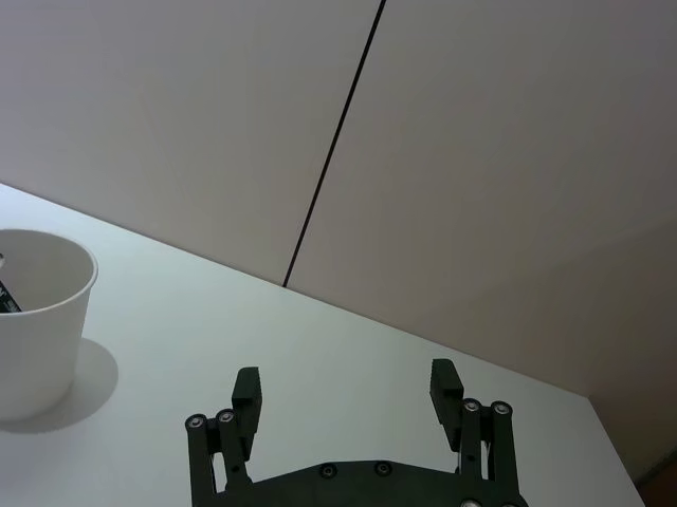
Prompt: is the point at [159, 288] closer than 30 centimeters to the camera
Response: Nope.

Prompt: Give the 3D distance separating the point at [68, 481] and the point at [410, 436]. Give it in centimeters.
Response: Around 28.7 centimeters.

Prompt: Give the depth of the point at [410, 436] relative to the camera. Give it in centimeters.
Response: Around 40.9 centimeters.

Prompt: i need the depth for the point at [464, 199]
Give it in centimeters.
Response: Around 44.9 centimeters.

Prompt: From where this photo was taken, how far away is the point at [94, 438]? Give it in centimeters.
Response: Around 30.2 centimeters.

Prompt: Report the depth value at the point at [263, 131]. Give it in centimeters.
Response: Around 44.2 centimeters.

